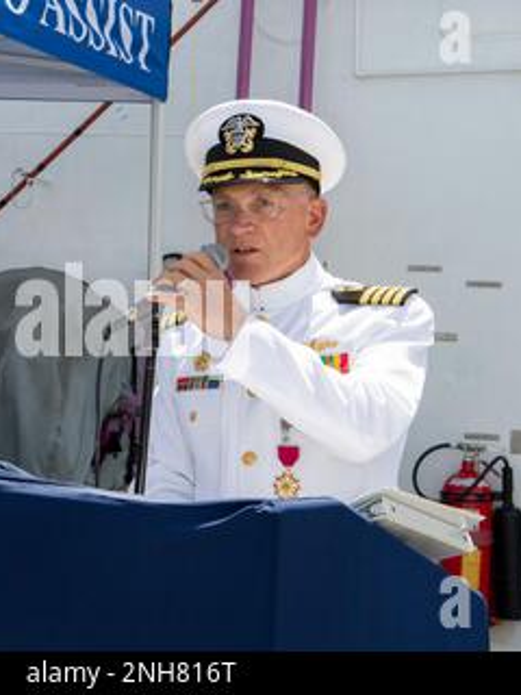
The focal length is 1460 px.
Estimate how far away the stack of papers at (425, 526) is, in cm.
198.6
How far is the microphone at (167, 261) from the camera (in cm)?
238.1
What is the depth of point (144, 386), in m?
2.688
